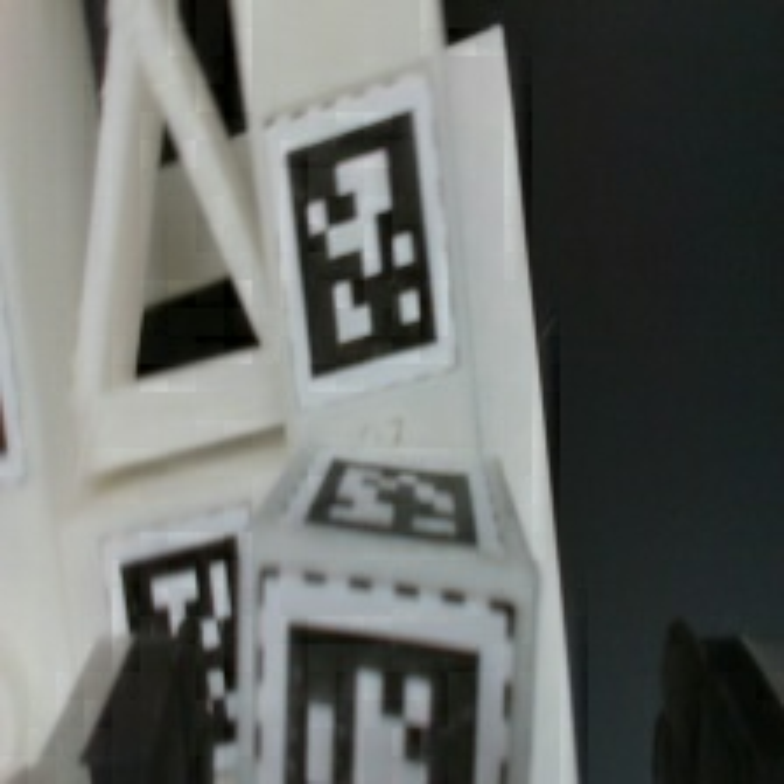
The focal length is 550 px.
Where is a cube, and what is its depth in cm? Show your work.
Position in the image: (393, 607)
Endpoints: (257, 616), (533, 616)
Size in the image = 533 - 257 = 276 px
Real size: about 3.1 cm
Depth = focal length * real size / size in the image = 550 * 3.1 / 276 = 6.2 cm
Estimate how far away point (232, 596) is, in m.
0.10
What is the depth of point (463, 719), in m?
0.06
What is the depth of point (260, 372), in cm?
10.0
